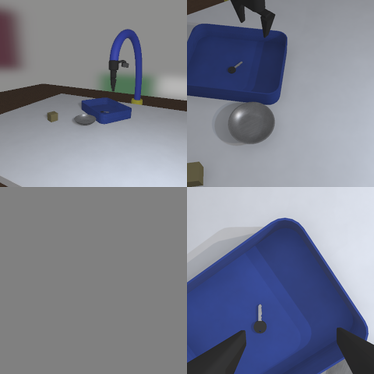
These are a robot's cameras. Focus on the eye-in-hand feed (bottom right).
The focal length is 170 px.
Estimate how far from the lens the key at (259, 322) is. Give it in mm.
299 millimetres

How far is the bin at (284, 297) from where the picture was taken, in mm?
296 millimetres

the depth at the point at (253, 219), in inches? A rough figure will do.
11 inches

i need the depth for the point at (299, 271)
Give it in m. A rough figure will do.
0.29 metres

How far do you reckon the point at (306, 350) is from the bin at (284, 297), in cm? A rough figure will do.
10 centimetres

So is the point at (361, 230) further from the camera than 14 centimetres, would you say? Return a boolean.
true

